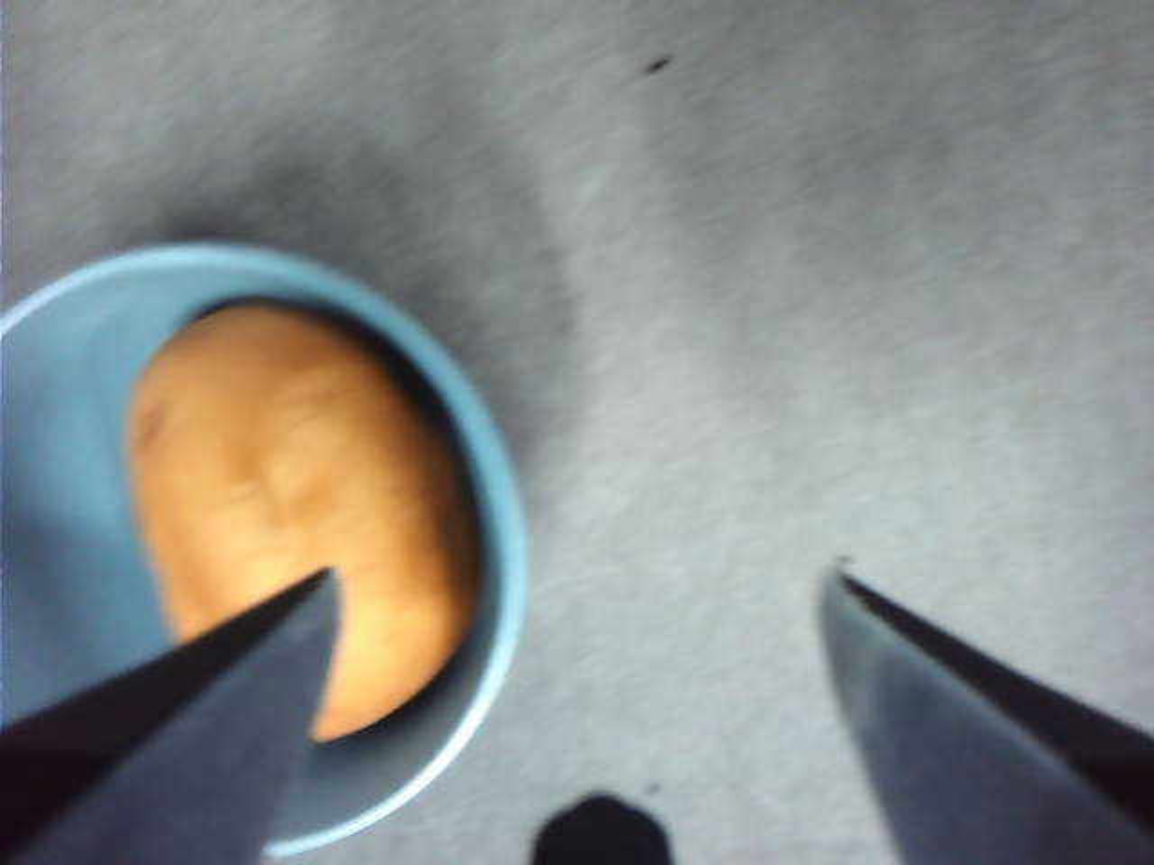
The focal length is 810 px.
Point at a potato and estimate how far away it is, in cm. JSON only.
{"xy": [298, 505], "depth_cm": 15.5}
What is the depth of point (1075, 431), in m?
0.211
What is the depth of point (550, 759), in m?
0.225
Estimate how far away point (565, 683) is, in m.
0.222
